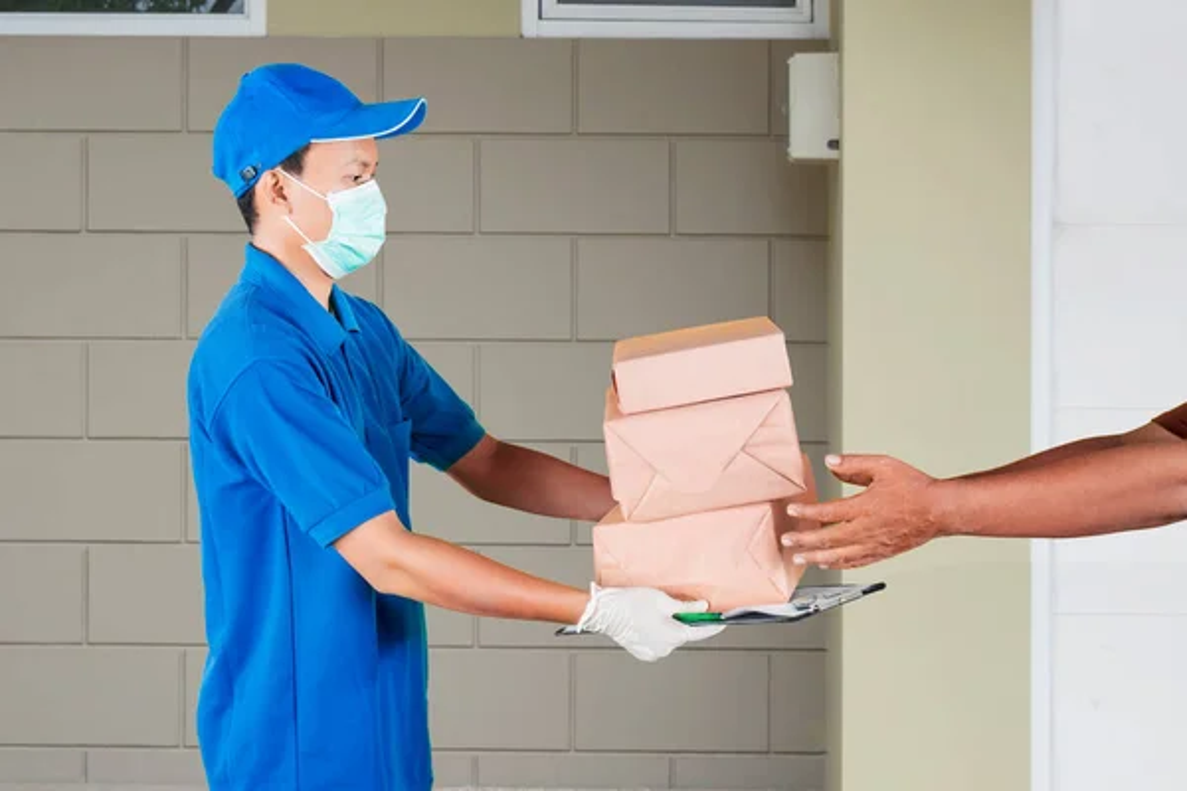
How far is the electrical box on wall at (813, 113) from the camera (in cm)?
568.0
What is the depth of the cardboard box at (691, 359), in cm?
438.0
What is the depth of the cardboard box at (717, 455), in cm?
442.3
